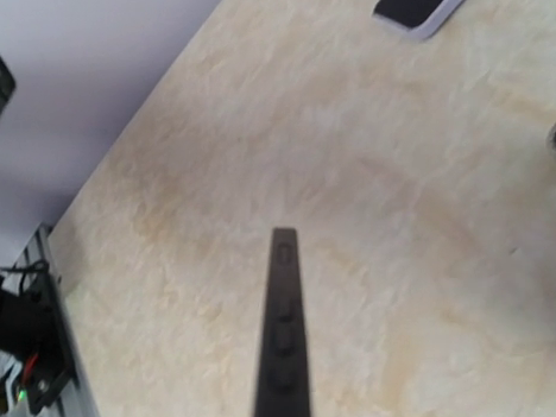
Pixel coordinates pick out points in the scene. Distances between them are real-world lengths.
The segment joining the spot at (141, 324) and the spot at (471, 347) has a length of 30.4 cm.
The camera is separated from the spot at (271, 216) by 45.7 cm.
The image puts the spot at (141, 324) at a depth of 50.7 cm.
